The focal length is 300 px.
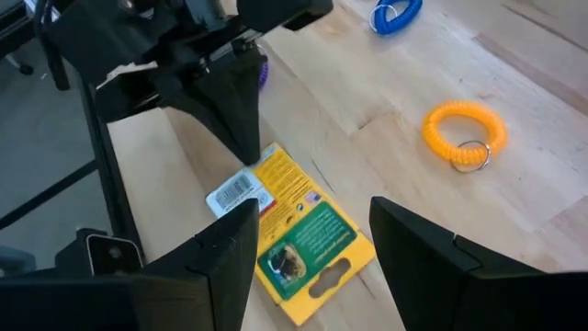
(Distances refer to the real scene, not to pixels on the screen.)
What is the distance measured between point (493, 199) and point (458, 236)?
0.147 metres

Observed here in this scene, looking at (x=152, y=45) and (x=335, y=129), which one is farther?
(x=335, y=129)

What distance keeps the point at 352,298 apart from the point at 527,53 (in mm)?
225

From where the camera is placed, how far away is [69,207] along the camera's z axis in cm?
130.3

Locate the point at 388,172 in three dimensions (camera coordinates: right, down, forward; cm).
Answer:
(6.9, 0.6, 21.7)

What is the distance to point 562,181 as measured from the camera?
0.186 meters

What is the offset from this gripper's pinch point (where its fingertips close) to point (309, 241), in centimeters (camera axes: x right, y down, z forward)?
(0.1, 3.3, 9.1)

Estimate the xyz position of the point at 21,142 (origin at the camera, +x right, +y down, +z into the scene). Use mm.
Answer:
(-1466, -122, 1604)

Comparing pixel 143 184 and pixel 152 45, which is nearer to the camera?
pixel 152 45

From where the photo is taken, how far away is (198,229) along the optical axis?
0.237m

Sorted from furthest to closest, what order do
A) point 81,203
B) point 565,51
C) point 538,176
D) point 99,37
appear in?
point 81,203
point 565,51
point 538,176
point 99,37

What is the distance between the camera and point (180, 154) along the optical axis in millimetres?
273

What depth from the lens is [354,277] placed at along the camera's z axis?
0.634ft

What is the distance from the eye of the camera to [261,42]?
0.309 metres

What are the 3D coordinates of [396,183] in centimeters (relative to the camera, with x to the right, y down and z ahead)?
(7.4, 1.3, 21.2)

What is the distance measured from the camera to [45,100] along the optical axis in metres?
1.713

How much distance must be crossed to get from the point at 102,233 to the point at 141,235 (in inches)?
1.53

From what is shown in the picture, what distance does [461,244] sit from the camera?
0.229 ft

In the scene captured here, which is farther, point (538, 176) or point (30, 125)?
point (30, 125)

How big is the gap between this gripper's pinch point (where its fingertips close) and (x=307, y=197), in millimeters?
105

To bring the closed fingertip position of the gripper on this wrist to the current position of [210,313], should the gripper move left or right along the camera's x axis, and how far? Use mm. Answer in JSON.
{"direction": "left", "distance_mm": 27}

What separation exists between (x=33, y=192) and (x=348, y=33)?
1.726m

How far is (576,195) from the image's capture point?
18.1 cm

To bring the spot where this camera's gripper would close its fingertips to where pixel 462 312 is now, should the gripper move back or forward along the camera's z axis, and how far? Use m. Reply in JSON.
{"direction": "back", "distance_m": 0.050}

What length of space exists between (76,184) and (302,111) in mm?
1482

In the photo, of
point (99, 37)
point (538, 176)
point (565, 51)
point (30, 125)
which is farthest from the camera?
point (30, 125)

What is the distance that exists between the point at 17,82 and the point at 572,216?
2.618 meters
